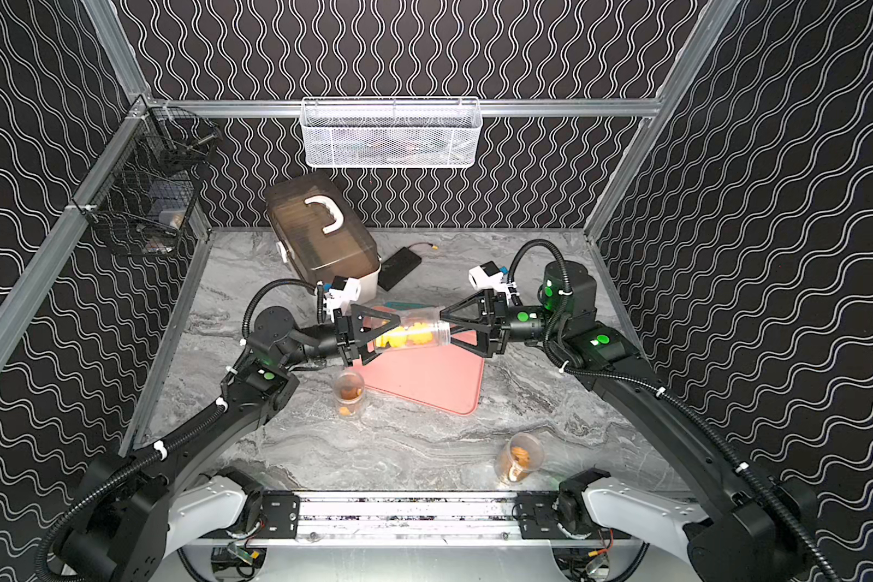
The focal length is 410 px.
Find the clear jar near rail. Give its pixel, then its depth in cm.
(521, 456), 77.3 cm
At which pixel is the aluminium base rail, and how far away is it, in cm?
(528, 516), 75.3 cm
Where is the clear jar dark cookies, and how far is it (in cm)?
(349, 385), 92.6 cm
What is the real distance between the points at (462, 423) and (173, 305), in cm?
80.9
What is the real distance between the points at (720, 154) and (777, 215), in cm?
18.3
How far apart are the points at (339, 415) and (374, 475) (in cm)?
13.9
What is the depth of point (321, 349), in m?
0.637
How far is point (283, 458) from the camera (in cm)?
82.8
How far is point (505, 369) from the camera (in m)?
0.952
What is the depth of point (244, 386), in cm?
59.1
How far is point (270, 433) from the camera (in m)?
0.860
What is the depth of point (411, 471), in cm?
81.1
